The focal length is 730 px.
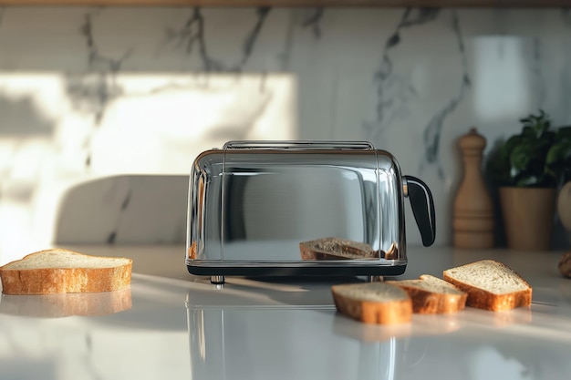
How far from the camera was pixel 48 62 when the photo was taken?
1.61 meters

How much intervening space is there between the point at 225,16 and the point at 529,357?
1.14 meters

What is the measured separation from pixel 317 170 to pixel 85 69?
79 centimetres

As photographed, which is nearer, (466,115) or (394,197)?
(394,197)

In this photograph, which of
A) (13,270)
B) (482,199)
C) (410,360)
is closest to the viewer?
(410,360)

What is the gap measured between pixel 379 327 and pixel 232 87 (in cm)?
94

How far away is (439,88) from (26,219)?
38.0 inches

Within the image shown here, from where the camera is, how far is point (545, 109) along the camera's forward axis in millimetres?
1651

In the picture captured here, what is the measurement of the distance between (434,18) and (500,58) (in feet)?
0.57

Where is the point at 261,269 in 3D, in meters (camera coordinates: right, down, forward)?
(-0.03, 0.11, 1.03)

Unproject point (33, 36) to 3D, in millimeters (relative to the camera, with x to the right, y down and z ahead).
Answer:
(-554, -337, 1601)

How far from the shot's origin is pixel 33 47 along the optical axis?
1.60m

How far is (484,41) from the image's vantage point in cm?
164

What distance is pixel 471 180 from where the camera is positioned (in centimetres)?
159

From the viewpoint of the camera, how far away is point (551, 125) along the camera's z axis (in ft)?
5.40

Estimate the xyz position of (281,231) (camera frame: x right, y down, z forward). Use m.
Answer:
(-0.01, 0.06, 1.03)

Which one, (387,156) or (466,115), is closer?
(387,156)

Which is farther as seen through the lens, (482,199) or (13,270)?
(482,199)

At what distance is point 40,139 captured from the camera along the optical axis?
1612mm

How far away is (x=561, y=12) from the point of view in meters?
1.65

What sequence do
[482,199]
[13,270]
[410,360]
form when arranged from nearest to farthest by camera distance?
[410,360]
[13,270]
[482,199]

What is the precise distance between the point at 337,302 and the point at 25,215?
0.98 meters

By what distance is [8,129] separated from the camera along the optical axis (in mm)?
1605
